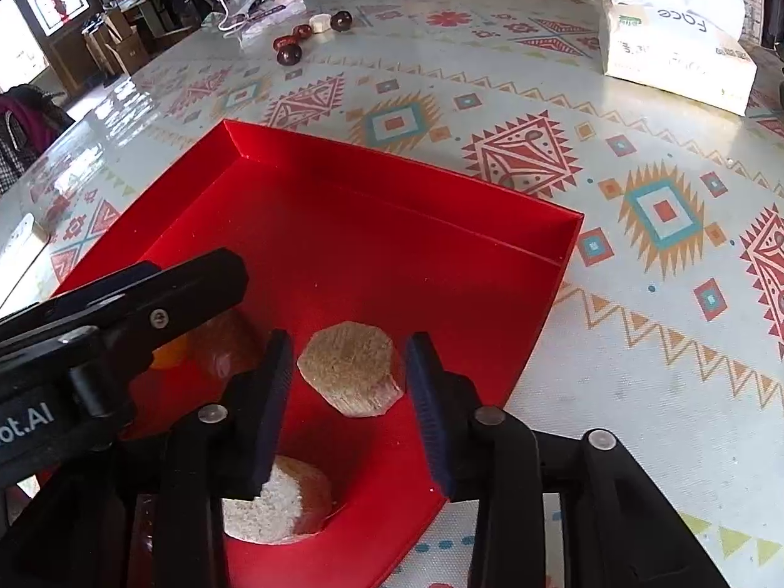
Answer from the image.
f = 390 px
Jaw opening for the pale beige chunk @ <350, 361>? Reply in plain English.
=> Somewhere near 0.038 m.
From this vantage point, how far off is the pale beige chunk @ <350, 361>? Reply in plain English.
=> Around 0.129 m.
